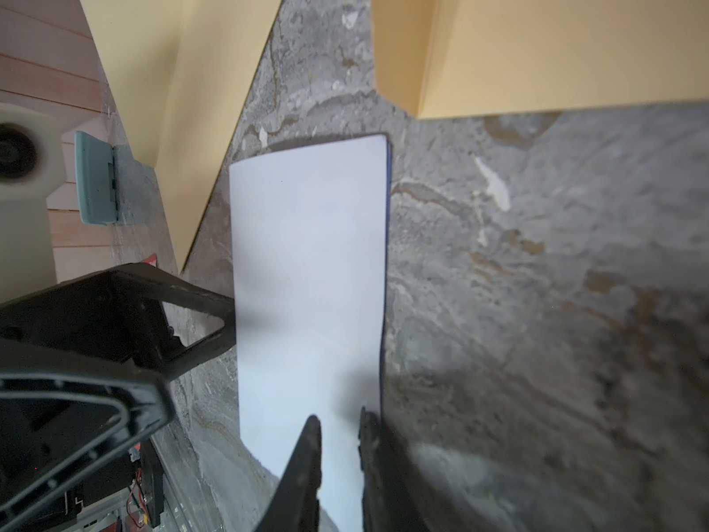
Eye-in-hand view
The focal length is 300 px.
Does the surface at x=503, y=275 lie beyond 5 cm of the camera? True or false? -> true
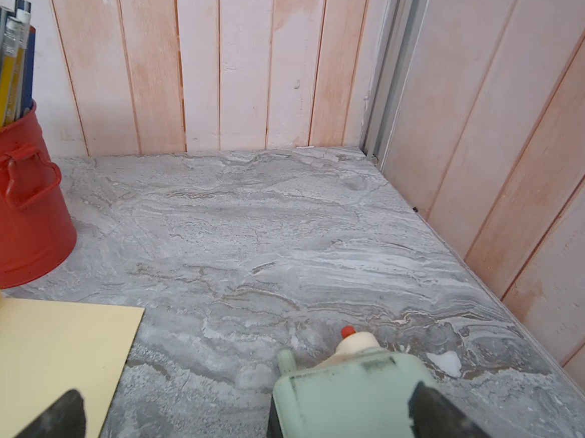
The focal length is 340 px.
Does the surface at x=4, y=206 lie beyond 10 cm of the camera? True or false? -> true
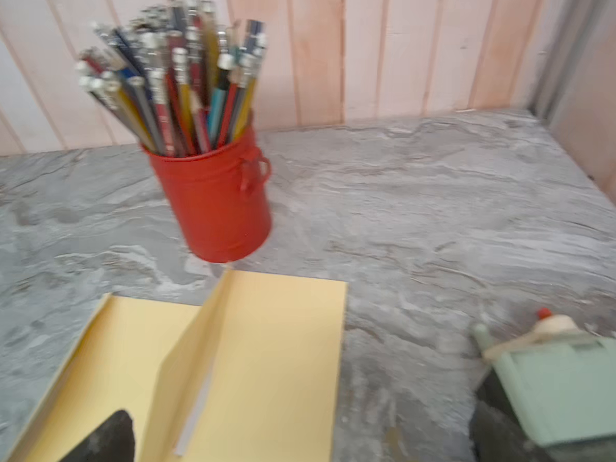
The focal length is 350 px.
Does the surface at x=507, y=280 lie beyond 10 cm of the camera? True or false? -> true
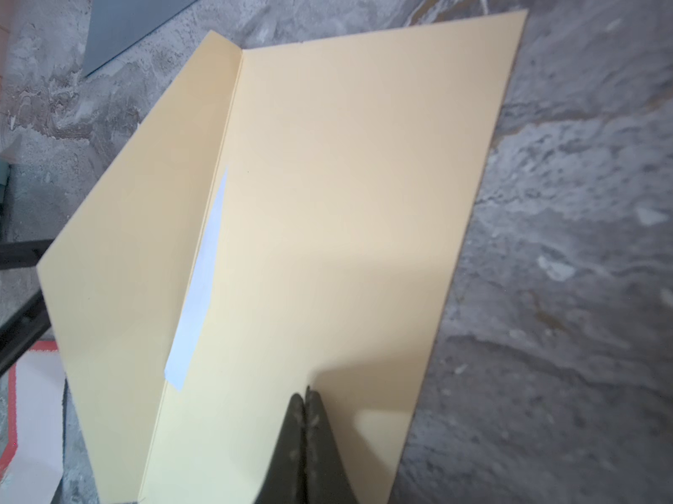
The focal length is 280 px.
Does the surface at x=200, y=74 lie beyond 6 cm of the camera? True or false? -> true
